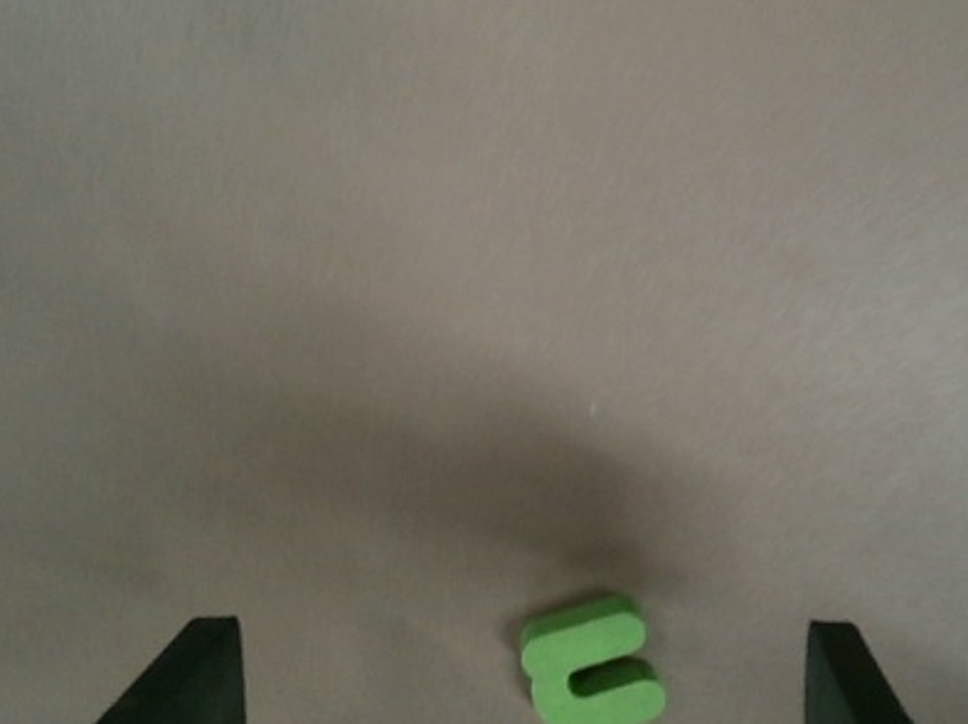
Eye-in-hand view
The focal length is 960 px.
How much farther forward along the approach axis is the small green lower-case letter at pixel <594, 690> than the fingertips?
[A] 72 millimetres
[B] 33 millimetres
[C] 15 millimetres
[C] 15 millimetres
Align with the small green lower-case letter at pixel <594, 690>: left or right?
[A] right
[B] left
[A] right
